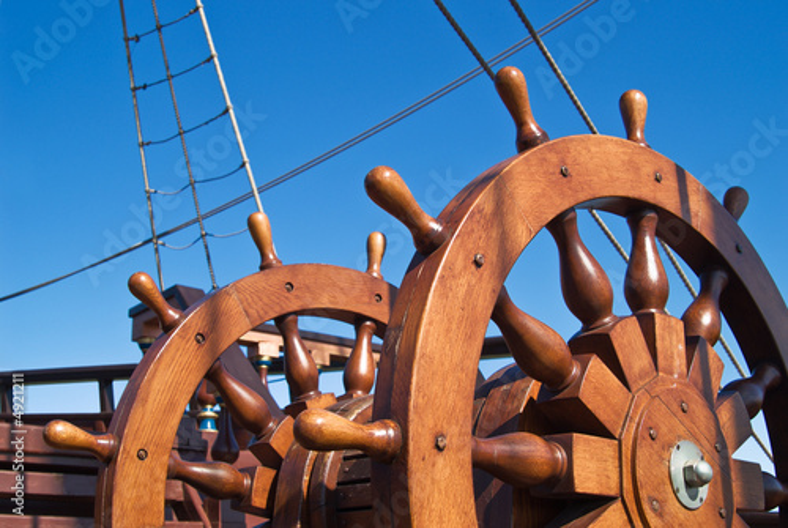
Question: The wheel hub at pixel (689, 475) to the wheel spoke at pixel (645, 267), how far? Say it as you would aloud.
Answer: Forty-three centimetres.

Question: I'm curious how wide the wheel spoke at pixel (645, 267) is. Say it as you would aloud.
Answer: Seven centimetres.

Question: Actual length of the wheel hub at pixel (689, 475), please. Say it as you would aloud.
Answer: Twelve centimetres.

Question: Estimate how far from the lens the wheel hub at pixel (689, 475) is. Say it as you would aloud.
Answer: Two hundred forty centimetres.

